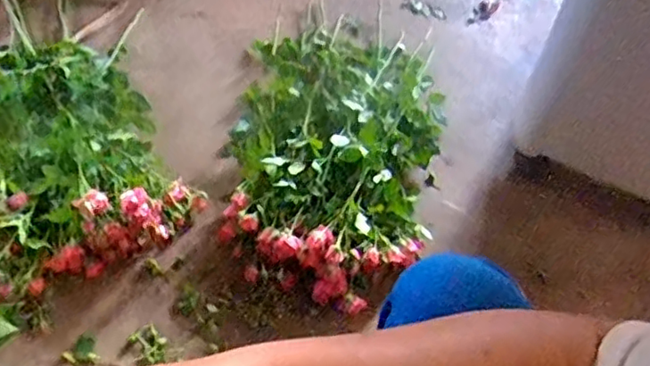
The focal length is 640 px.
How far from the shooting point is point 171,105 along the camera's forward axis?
4.007ft

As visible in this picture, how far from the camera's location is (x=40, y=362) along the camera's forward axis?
3.115ft

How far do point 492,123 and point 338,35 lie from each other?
1.258 feet

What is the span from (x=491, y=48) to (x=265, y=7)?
1.589 ft

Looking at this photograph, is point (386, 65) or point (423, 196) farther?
point (386, 65)

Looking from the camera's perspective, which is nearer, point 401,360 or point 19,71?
point 401,360

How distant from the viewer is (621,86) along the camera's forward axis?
0.897 metres

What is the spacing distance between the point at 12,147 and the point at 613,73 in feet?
3.102

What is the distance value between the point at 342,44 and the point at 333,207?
456mm

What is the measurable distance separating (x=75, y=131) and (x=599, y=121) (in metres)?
0.857

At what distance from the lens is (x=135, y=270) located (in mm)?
1013

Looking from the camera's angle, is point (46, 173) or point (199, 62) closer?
point (46, 173)

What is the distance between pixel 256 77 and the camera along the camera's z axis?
4.060 ft

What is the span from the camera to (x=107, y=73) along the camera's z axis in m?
1.194

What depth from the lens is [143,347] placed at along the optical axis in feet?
3.095

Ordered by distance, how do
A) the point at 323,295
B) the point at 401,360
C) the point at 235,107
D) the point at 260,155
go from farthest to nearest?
1. the point at 235,107
2. the point at 260,155
3. the point at 323,295
4. the point at 401,360

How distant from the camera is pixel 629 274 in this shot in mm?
1011

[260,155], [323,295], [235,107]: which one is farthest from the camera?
[235,107]

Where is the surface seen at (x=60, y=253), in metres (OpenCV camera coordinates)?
(-0.396, 0.105, 0.987)

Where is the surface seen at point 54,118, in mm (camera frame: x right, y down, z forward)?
(-453, -109, 1104)

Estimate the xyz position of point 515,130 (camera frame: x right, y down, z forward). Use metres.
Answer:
(0.343, -0.094, 1.120)

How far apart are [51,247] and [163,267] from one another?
165 mm

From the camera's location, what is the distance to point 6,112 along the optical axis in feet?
3.636
